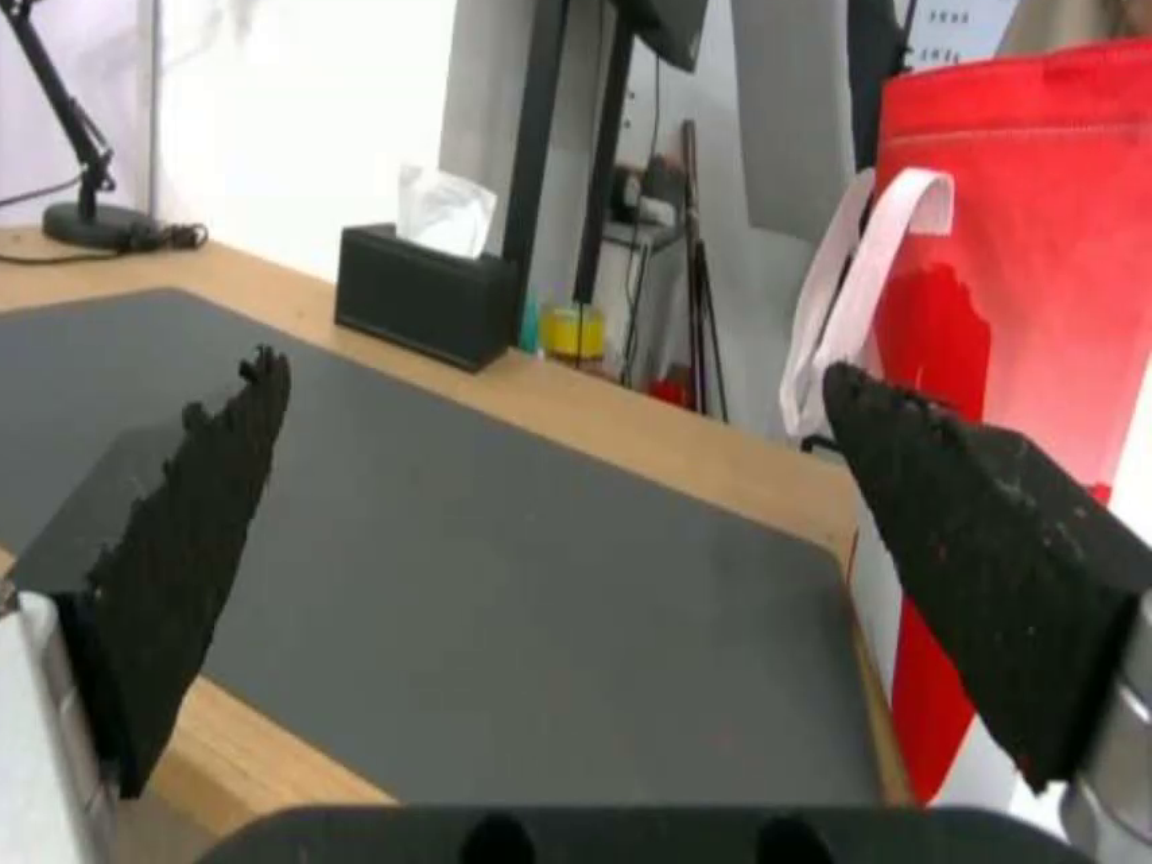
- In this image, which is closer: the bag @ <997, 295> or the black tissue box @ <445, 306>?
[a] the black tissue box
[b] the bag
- [b] the bag
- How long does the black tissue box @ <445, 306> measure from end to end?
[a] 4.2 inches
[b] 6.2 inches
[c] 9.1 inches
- [c] 9.1 inches
